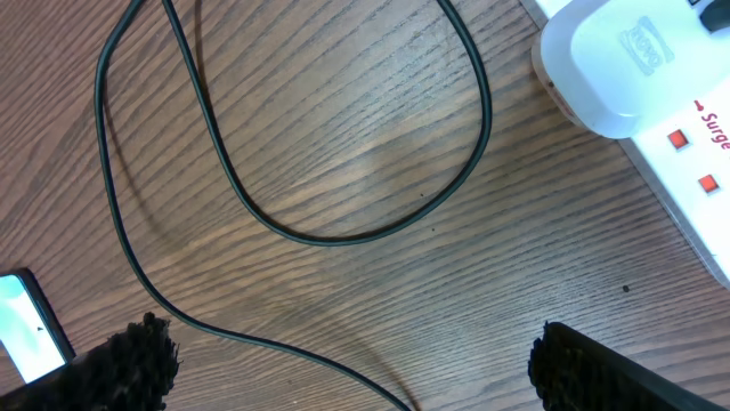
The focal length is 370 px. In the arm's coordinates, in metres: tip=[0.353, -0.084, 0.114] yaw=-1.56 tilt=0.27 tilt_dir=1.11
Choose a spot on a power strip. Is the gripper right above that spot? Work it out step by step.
Power strip: at (678, 153)
Where the gripper would land: (415, 202)
Gap right in the image ≈ 0.106 m
Gap up in the image ≈ 0.037 m
Image right, in the arm's axes = (cos(yaw), sin(yaw)) = (cos(-1.56), sin(-1.56)) = (0.011, -1.000)
Image up, in the arm's axes = (-sin(yaw), cos(yaw)) = (1.000, 0.011)
Move = gap right × image right + gap up × image up = 0.106 × (0.011, -1.000) + 0.037 × (1.000, 0.011) = (0.038, -0.106) m
Target = tip + move = (0.353, -0.084) + (0.038, -0.106) = (0.391, -0.190) m
Length of the move = √(0.038² + (-0.106)²) = 0.113 m
Lined up (within 0.02 m)? 0.113 ≥ 0.02, so no
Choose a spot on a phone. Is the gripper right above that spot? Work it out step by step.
Phone: at (34, 340)
Where the gripper would land: (415, 202)
Gap right in the image ≈ -0.332 m
Gap up in the image ≈ -0.155 m
Image right, in the arm's axes = (cos(yaw), sin(yaw)) = (cos(-1.56), sin(-1.56)) = (0.011, -1.000)
Image up, in the arm's axes = (-sin(yaw), cos(yaw)) = (1.000, 0.011)
Move = gap right × image right + gap up × image up = -0.332 × (0.011, -1.000) + (-0.155) × (1.000, 0.011) = (-0.159, 0.330) m
Target = tip + move = (0.353, -0.084) + (-0.159, 0.330) = (0.194, 0.246) m
Length of the move = √((-0.159)² + 0.330²) = 0.366 m
Lined up (within 0.02 m)? 0.366 ≥ 0.02, so no
